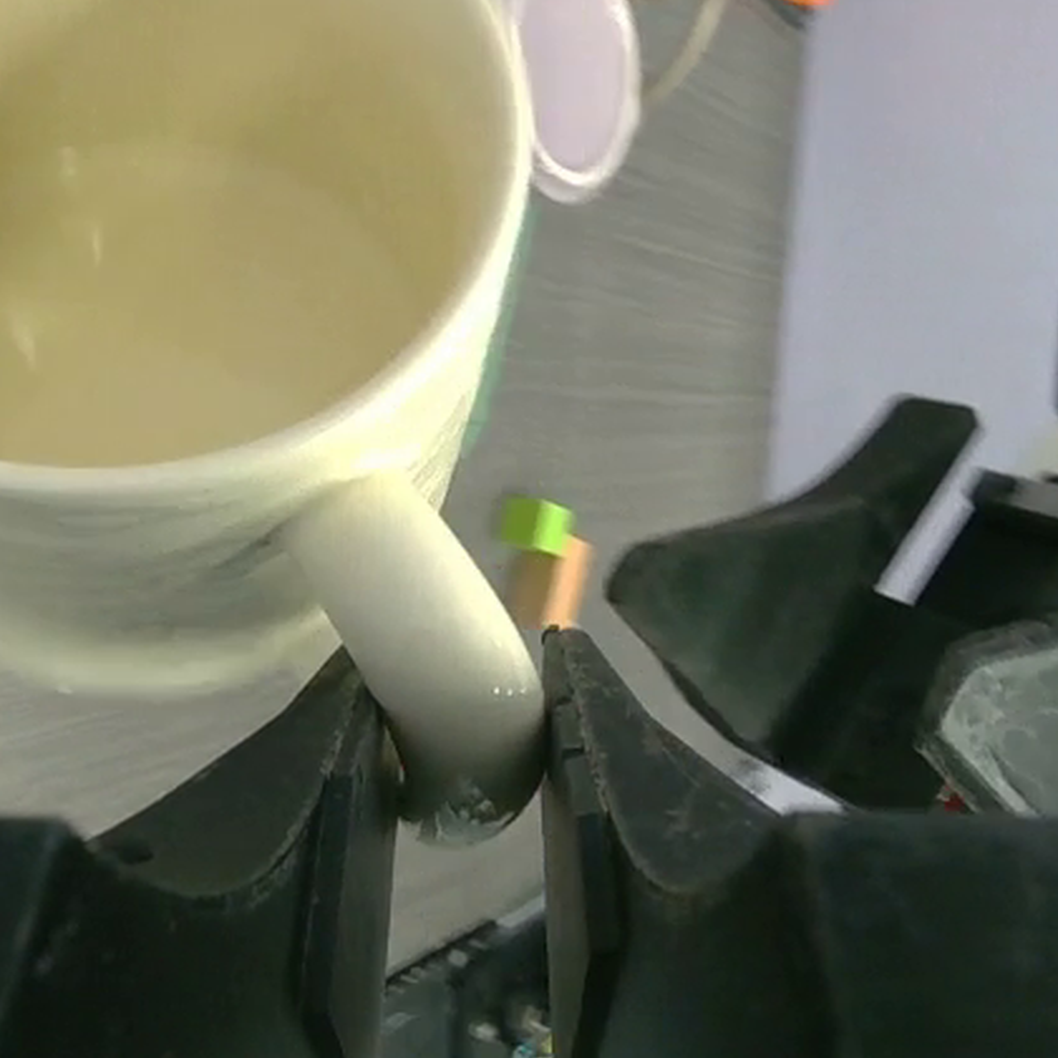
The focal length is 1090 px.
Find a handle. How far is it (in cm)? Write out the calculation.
Location: (439, 653)
Edges: (356, 482), (506, 823)
Size in the image = √((506 - 356)² + (823 - 482)²) = 373 px
Actual size ≈ 4.1 cm
Depth = focal length · actual size / size in the image = 1090 · 4.1 / 373 = 12.0 cm
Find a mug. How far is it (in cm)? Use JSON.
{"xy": [69, 275], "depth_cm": 17.3}
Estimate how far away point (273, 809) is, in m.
0.082
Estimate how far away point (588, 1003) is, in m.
0.084
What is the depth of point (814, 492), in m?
0.252
